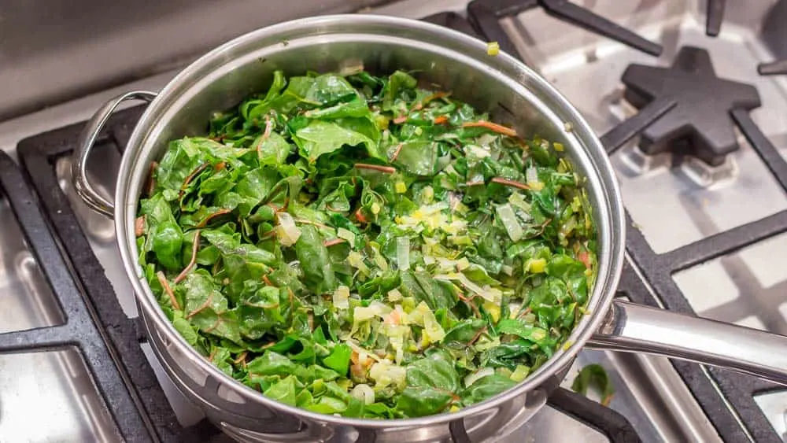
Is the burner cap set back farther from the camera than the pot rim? yes
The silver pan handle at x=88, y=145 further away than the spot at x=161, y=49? no
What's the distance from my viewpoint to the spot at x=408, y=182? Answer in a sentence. In camera coordinates, the spot at x=408, y=182 has a depth of 30.4 inches.
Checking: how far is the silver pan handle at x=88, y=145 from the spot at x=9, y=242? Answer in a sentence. Taking depth into account, the silver pan handle at x=88, y=145 and the spot at x=9, y=242 are 4.5 inches apart.
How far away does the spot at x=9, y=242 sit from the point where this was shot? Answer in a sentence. The z-distance from the camera to the spot at x=9, y=242 is 30.7 inches.
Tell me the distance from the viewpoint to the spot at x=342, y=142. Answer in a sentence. The distance between the camera and the spot at x=342, y=142 comes out to 29.4 inches.
